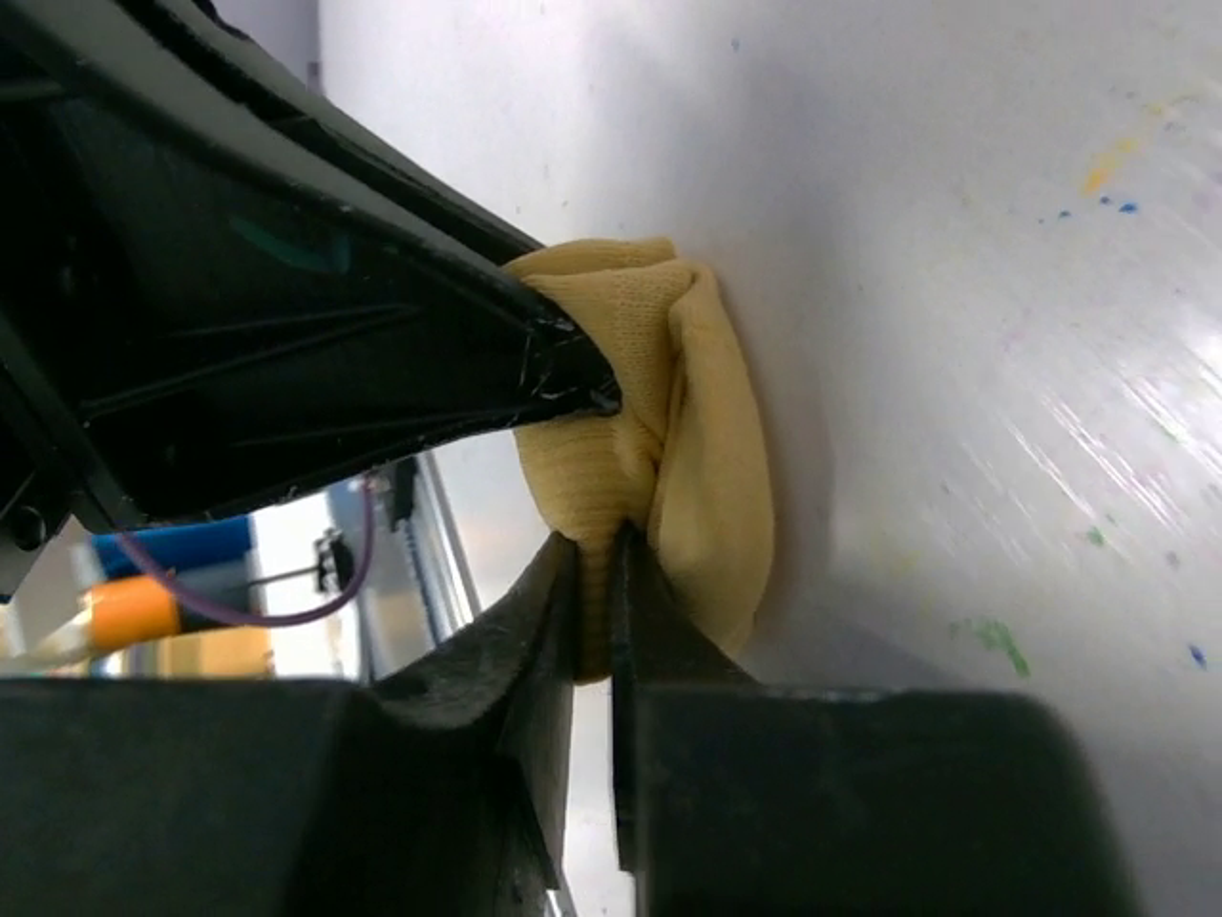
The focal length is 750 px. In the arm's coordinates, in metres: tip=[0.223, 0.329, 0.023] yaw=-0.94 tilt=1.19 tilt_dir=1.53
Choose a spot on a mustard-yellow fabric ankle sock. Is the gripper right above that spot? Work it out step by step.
Mustard-yellow fabric ankle sock: pixel (676, 467)
Going straight down, the gripper lands at: (660, 536)
Offset right in the picture ~ 0.022 m
Offset up in the picture ~ 0.021 m
Picture right, in the arm's axes = (cos(yaw), sin(yaw)) = (cos(-0.94), sin(-0.94)) = (0.590, -0.808)
Picture up, in the arm's axes = (-sin(yaw), cos(yaw)) = (0.808, 0.590)
Move = offset right * picture right + offset up * picture up = 0.022 * (0.590, -0.808) + 0.021 * (0.808, 0.590) = (0.030, -0.005) m
New position = tip + move = (0.223, 0.329) + (0.030, -0.005) = (0.253, 0.324) m
Distance to move = sqrt(0.030**2 + (-0.005)**2) = 0.030 m
Lined up (within 0.02 m)? 0.030 >= 0.02, so no
